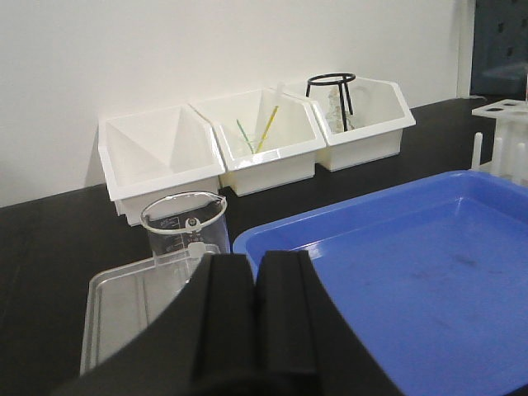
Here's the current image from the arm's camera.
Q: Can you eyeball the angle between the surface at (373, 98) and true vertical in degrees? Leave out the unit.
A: 7
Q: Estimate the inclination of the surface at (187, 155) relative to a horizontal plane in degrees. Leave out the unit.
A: 76
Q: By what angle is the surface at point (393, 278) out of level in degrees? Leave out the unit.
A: 2
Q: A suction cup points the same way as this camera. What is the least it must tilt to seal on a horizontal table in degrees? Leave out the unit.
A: 64
